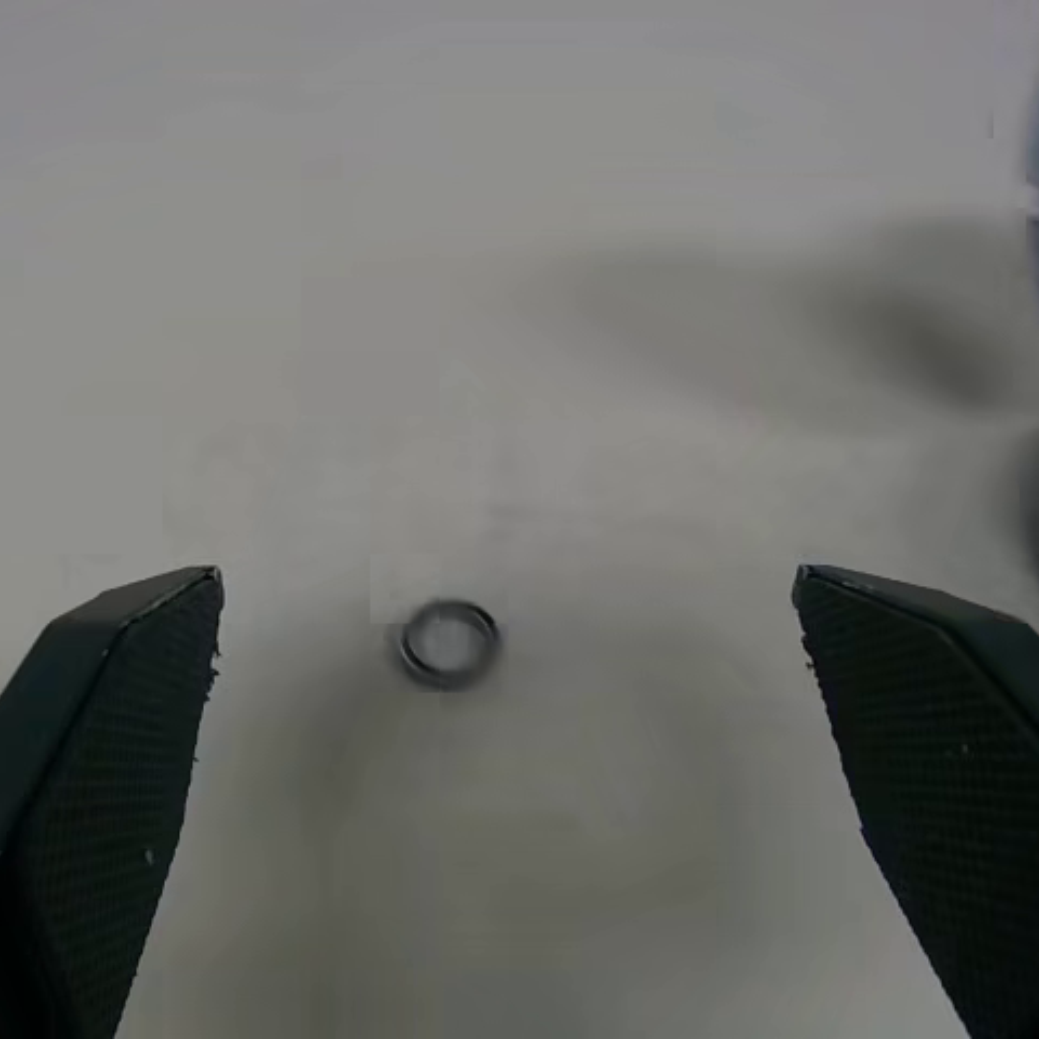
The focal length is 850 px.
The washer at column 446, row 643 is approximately 2.1 cm in width.
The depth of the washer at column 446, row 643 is 16.9 cm.
